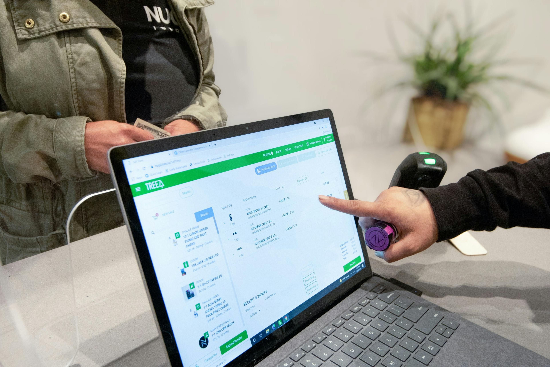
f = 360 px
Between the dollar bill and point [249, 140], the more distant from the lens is the dollar bill.
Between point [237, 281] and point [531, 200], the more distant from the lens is point [531, 200].
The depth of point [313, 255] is twenty-six inches.
